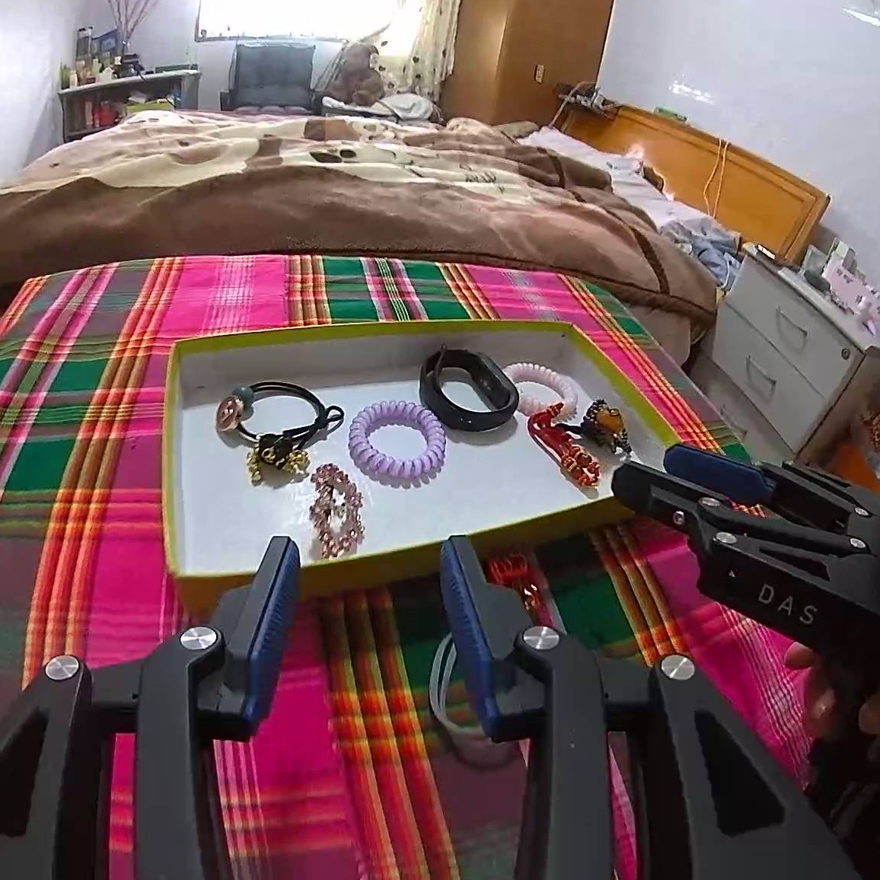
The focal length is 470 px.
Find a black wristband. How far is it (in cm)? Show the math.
Location: (483, 371)
Opposite edges: (420, 384), (518, 398)
Size in pixels = √((518 - 420)² + (398 - 384)²) = 99 px
Physical size ≈ 5.9 cm
Depth = focal length · physical size / size in pixels = 470 · 5.9 / 99 = 28.0 cm
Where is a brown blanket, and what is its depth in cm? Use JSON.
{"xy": [157, 185], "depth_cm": 67.5}
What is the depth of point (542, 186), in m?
1.14
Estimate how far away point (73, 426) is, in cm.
23.0
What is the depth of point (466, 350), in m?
0.30
